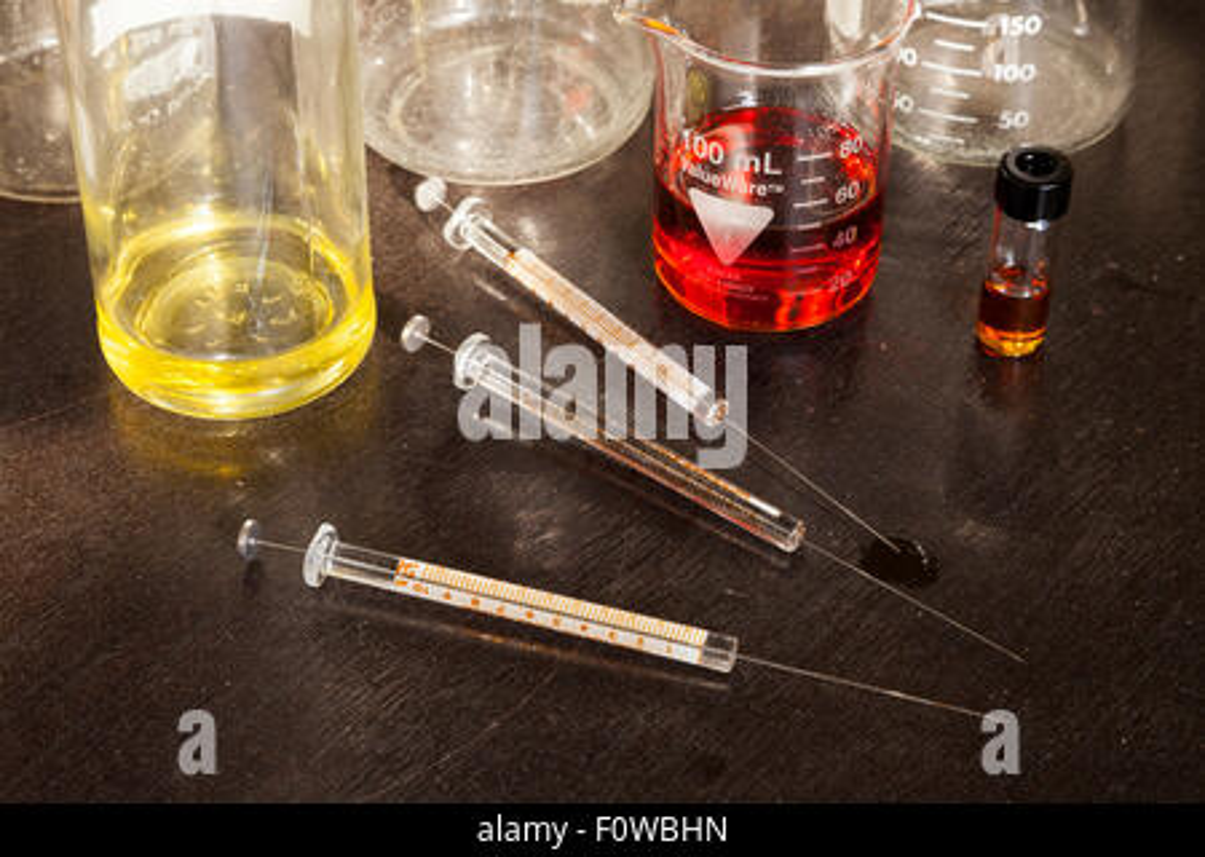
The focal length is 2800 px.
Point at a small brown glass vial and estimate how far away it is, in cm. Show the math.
Position in the image: (1024, 250)
Opposite edges: (1005, 354), (1040, 148)
Size in pixels = √((1040 - 1005)² + (354 - 148)²) = 209 px
Real size ≈ 3.7 cm
Distance from the camera = focal length · real size / size in pixels = 2800 · 3.7 / 209 = 49.6 cm
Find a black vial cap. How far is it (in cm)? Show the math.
Position in the image: (1034, 183)
Opposite edges: (997, 194), (1072, 172)
Size in pixels = √((1072 - 997)² + (194 - 172)²) = 78 px
Real size ≈ 1.3 cm
Distance from the camera = focal length · real size / size in pixels = 2800 · 1.3 / 78 = 46.7 cm
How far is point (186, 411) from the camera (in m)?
0.492
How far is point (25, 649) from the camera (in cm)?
45.5
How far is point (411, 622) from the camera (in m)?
0.459
